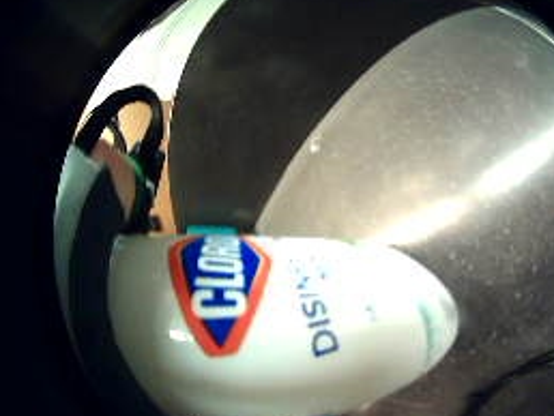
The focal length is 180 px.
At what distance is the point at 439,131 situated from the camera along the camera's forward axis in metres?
0.08

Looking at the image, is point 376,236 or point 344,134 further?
point 344,134

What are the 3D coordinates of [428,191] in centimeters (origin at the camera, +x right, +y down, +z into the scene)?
(10.2, -1.5, 9.0)

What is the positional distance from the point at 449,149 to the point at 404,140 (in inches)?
1.67

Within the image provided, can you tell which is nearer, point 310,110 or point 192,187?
point 310,110

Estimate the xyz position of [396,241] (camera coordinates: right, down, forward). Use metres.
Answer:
(0.089, 0.025, 0.110)

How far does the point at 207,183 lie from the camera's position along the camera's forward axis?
32.8 cm

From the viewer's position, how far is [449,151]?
0.07 m

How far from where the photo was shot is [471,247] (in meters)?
0.06

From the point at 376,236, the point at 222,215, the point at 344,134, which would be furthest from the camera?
the point at 222,215

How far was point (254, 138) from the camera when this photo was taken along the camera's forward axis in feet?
0.88

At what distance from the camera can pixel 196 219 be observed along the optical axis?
1.308 feet

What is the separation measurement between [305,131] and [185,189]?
0.818 feet

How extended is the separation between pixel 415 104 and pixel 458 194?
0.09 m

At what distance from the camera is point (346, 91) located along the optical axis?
197mm

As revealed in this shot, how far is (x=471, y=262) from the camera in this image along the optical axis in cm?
5.3

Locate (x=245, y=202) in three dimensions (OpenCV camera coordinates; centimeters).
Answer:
(-6.7, -1.2, 38.0)

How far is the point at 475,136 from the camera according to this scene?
0.06 meters

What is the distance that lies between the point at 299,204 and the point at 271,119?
0.14 meters

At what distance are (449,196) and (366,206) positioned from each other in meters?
0.08

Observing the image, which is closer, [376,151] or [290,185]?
[376,151]

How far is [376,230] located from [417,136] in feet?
0.29

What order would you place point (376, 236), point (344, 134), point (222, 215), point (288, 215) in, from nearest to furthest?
point (376, 236) < point (344, 134) < point (288, 215) < point (222, 215)
